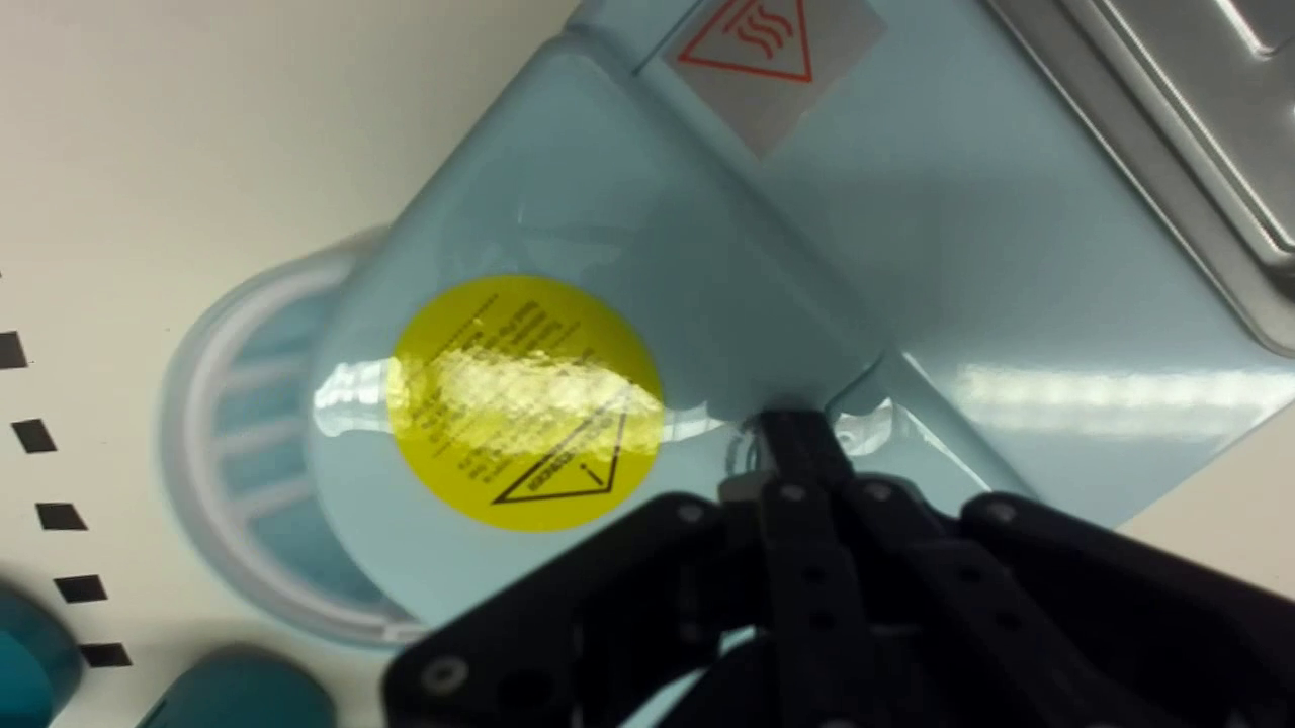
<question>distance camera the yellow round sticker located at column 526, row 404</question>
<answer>Roughly 0.172 m.</answer>
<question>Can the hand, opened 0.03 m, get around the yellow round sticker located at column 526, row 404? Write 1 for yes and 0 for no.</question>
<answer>0</answer>
